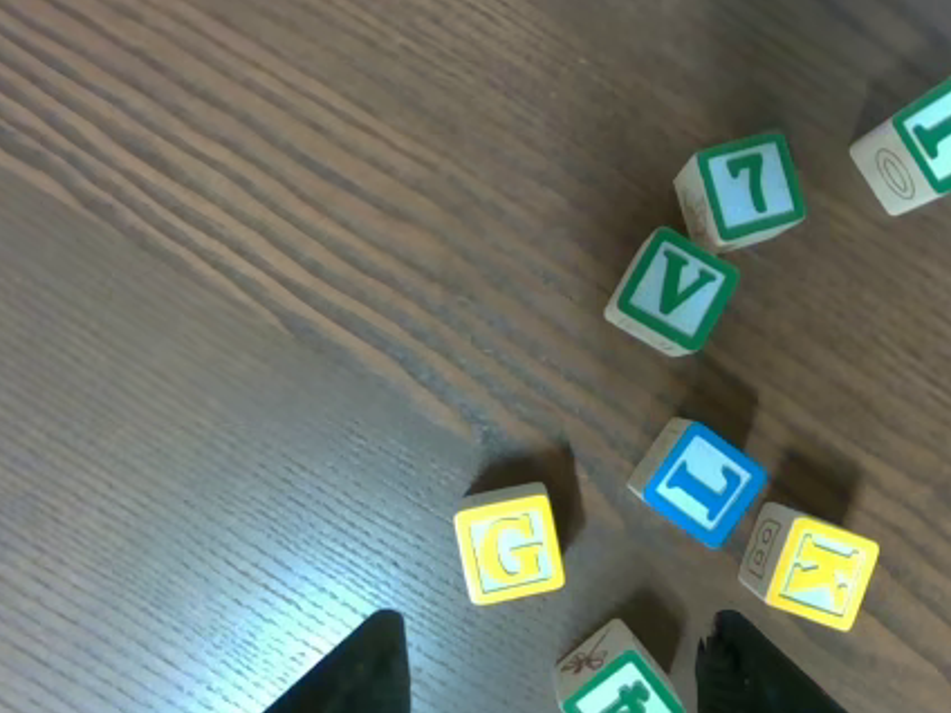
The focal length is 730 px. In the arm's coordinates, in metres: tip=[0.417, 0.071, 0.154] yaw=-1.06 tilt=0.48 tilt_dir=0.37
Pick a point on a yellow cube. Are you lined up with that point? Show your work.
Yellow cube: pixel (505, 528)
Where the gripper would land: (513, 511)
Offset right in the image ~ -0.003 m
Offset up in the image ~ -0.005 m
Image right, in the arm's axes = (cos(yaw), sin(yaw)) = (cos(-1.06), sin(-1.06)) = (0.489, -0.872)
Image up, in the arm's axes = (-sin(yaw), cos(yaw)) = (0.872, 0.489)
Move = offset right * image right + offset up * image up = -0.003 * (0.489, -0.872) + (-0.005) * (0.872, 0.489) = (-0.006, 0.000) m
Target = tip + move = (0.417, 0.071) + (-0.006, 0.000) = (0.411, 0.071) m
Length of the move = sqrt((-0.006)**2 + 0.000**2) = 0.006 m
Lined up (within 0.02 m)? 0.006 < 0.02, so yes
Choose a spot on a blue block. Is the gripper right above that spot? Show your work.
Blue block: pixel (705, 485)
Where the gripper would land: (513, 511)
Offset right in the image ~ 0.059 m
Offset up in the image ~ 0.008 m
Image right, in the arm's axes = (cos(yaw), sin(yaw)) = (cos(-1.06), sin(-1.06)) = (0.489, -0.872)
Image up, in the arm's axes = (-sin(yaw), cos(yaw)) = (0.872, 0.489)
Move = offset right * image right + offset up * image up = 0.059 * (0.489, -0.872) + 0.008 * (0.872, 0.489) = (0.036, -0.048) m
Target = tip + move = (0.417, 0.071) + (0.036, -0.048) = (0.453, 0.023) m
Length of the move = sqrt(0.036**2 + (-0.048)**2) = 0.060 m
Lined up (within 0.02 m)? 0.060 >= 0.02, so no
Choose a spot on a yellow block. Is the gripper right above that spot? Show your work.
Yellow block: pixel (828, 554)
Where the gripper would land: (513, 511)
Offset right in the image ~ 0.100 m
Offset up in the image ~ -0.014 m
Image right, in the arm's axes = (cos(yaw), sin(yaw)) = (cos(-1.06), sin(-1.06)) = (0.489, -0.872)
Image up, in the arm's axes = (-sin(yaw), cos(yaw)) = (0.872, 0.489)
Move = offset right * image right + offset up * image up = 0.100 * (0.489, -0.872) + (-0.014) * (0.872, 0.489) = (0.037, -0.094) m
Target = tip + move = (0.417, 0.071) + (0.037, -0.094) = (0.454, -0.023) m
Length of the move = sqrt(0.037**2 + (-0.094)**2) = 0.101 m
Lined up (within 0.02 m)? 0.101 >= 0.02, so no
